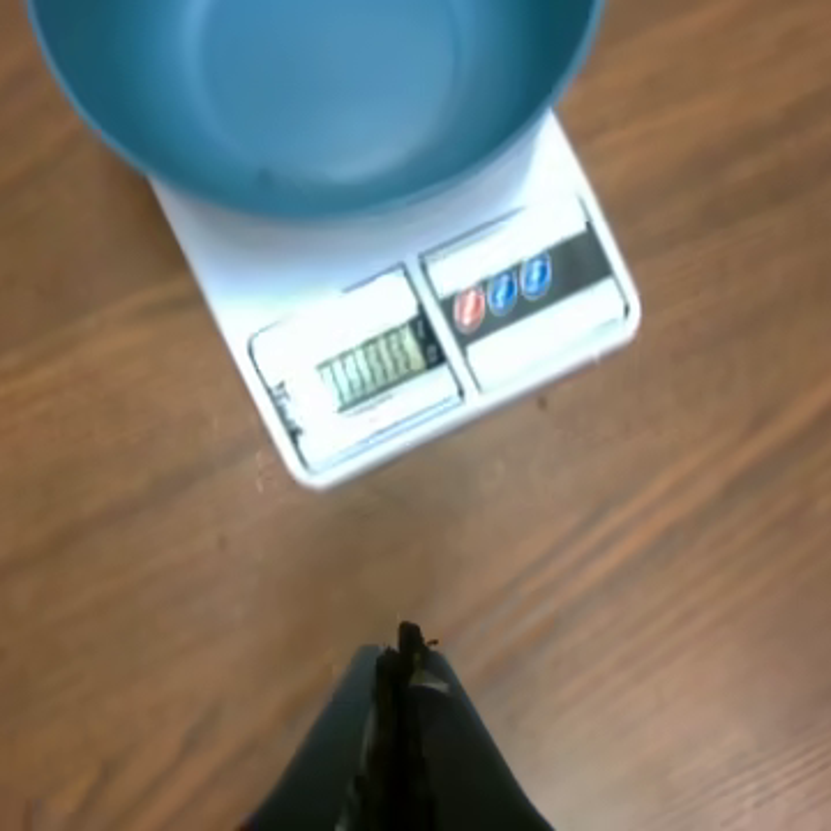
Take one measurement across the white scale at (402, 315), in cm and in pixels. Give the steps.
Physical size ≈ 15.2 cm
Edges: (227, 342), (585, 176)
Apparent size = √((585 - 227)² + (342 - 176)²) = 395 px
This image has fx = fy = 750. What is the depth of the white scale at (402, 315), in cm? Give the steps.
Distance = focal length × physical size / apparent size = 750 × 15.2 / 395 = 28.9 cm
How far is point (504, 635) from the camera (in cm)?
30.2
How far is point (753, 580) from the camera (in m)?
0.305
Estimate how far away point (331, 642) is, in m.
0.300
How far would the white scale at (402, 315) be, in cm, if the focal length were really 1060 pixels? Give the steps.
Distance = focal length × physical size / apparent size = 1060 × 15.2 / 395 = 40.8 cm
